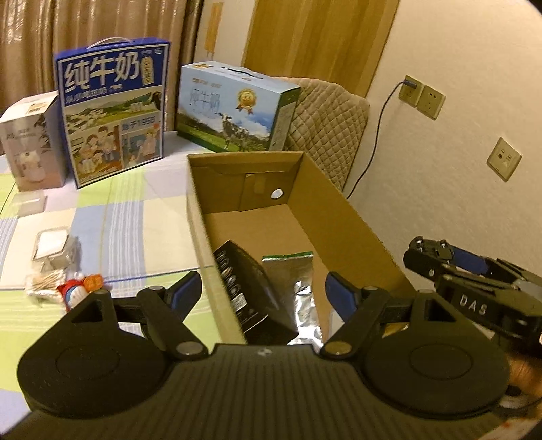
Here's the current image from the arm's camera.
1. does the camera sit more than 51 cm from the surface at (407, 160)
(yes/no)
Yes.
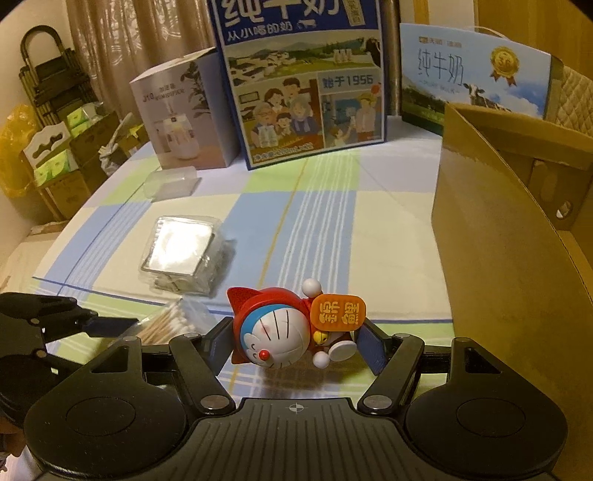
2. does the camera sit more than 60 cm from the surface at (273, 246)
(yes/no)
No.
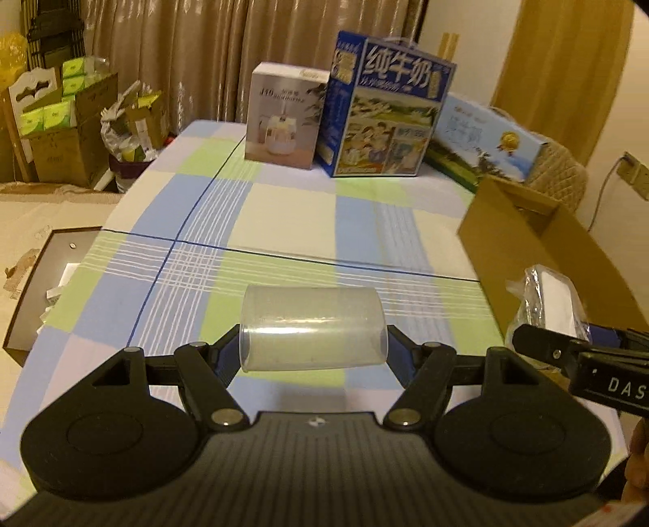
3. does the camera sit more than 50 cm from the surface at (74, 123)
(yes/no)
Yes.
